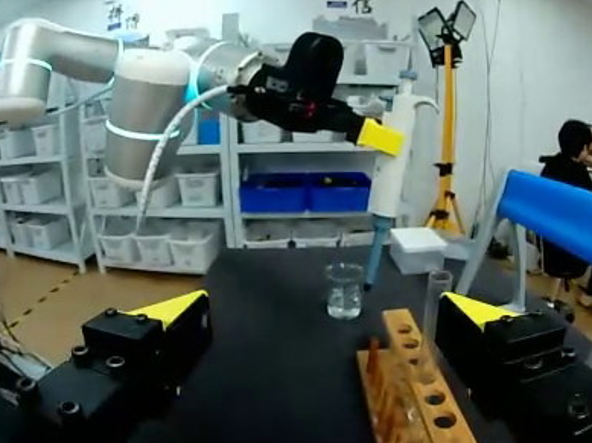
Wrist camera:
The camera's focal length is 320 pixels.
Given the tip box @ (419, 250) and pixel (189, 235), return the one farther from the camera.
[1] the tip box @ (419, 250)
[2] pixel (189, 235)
2

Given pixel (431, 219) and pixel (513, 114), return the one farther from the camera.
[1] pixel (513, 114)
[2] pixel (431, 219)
1

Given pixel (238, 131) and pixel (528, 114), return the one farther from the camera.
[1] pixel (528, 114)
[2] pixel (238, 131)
1

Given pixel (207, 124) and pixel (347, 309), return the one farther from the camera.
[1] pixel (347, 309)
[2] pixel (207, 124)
2

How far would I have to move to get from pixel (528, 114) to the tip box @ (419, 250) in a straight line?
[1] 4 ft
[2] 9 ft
2

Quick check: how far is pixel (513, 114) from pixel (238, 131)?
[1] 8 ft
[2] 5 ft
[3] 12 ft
1

